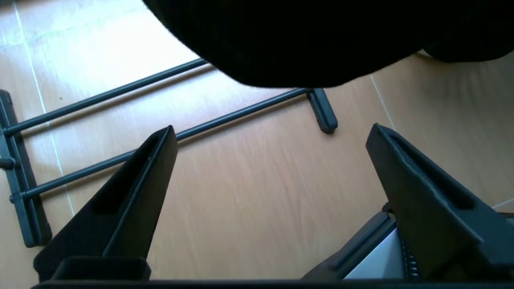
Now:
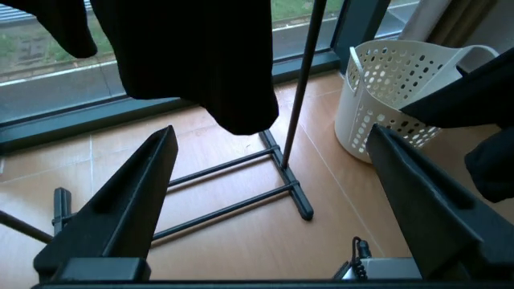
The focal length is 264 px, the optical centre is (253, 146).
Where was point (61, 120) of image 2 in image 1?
out of view
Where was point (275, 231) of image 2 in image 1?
[285, 146]
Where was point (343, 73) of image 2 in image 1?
out of view
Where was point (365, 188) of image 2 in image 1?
[412, 91]
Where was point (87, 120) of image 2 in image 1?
out of view
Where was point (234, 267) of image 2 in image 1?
[230, 189]
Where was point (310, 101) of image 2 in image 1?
out of view
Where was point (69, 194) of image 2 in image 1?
[6, 95]
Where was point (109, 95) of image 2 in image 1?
out of view
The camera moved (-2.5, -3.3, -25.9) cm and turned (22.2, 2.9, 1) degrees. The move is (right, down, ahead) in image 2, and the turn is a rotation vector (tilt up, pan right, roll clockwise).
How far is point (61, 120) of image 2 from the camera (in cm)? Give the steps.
Same point in image 1: out of view, so can't triangulate
Estimated depth ≈ 96.0 cm
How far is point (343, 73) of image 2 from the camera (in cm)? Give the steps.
Same point in image 1: out of view, so can't triangulate
Estimated depth ≈ 127.8 cm
